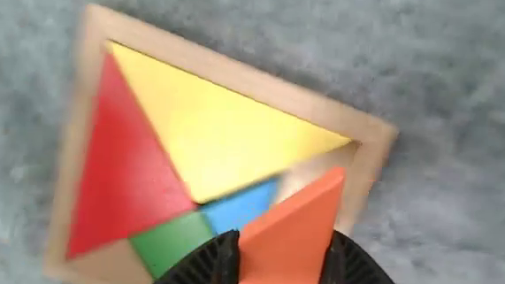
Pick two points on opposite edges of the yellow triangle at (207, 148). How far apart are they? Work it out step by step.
Actual span: about 4.6 cm
Edges: (190, 190), (231, 90)
Span in pixels = sqrt((231 - 190)^2 + (190 - 90)^2) = 108 px
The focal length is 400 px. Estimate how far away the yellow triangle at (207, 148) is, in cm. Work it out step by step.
Distance from the camera = focal length * actual span / span in pixels = 400 * 4.6 / 108 = 17.0 cm
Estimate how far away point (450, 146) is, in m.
0.16
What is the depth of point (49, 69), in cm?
16.6
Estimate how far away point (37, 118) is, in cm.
17.3
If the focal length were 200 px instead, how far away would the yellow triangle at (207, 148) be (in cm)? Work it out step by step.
Distance from the camera = focal length * actual span / span in pixels = 200 * 4.6 / 108 = 8.5 cm
